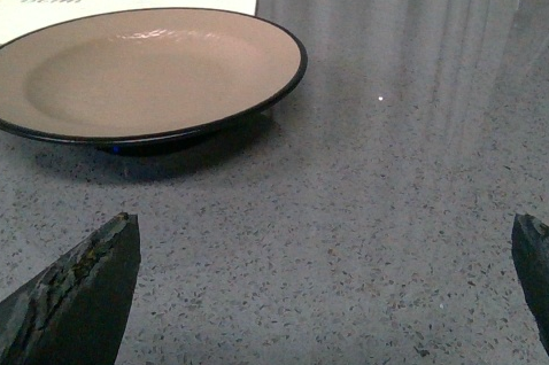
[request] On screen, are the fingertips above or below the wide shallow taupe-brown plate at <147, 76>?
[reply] below
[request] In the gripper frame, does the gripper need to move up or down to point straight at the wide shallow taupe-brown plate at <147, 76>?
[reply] down
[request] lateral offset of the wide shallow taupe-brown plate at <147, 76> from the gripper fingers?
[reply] left 11.3 centimeters
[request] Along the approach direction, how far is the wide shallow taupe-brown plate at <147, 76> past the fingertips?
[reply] 25.6 centimeters
